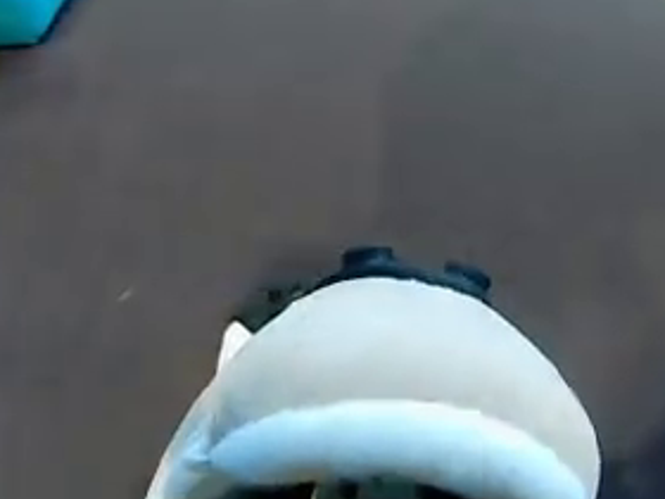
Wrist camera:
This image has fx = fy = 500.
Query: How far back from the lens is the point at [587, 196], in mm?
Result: 172 millimetres
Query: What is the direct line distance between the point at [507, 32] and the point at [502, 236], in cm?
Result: 9.1 centimetres
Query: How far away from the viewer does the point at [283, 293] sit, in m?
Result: 0.163 metres
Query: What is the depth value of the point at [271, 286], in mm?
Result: 163 millimetres
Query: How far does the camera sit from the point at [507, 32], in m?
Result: 0.188 metres
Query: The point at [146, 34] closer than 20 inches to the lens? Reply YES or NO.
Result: YES
